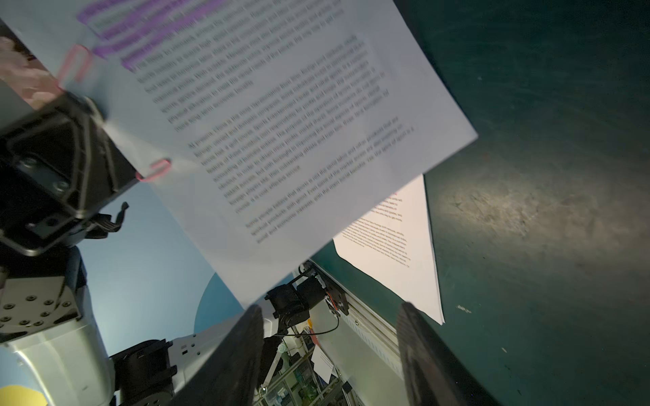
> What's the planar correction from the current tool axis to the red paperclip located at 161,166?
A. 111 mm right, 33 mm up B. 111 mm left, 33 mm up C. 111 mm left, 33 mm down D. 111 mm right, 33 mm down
B. 111 mm left, 33 mm up
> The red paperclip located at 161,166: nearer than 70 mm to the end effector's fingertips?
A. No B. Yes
A. No
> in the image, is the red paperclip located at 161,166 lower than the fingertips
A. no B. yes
A. no
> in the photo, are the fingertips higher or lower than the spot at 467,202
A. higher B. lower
B. lower
